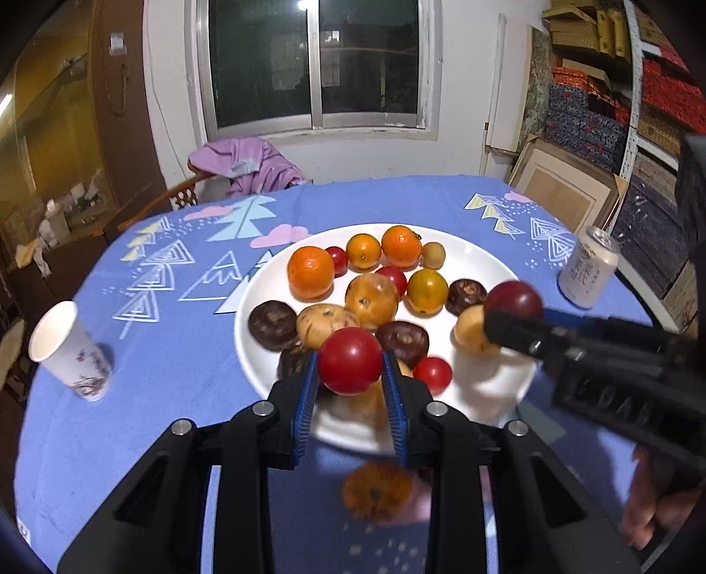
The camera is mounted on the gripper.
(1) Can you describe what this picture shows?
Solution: A black gripper holds a round red item above a white plate of assorted fruits and vegetables, while another gripper reaches in from the right.
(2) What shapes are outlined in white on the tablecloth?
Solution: Triangles and mountain shapes
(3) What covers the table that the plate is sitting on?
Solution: The table is covered with a blue patterned tablecloth.
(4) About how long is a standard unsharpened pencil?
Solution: About 19 centimetres (7.5 inches)
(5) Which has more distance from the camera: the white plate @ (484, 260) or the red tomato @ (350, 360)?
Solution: The white plate is farther.
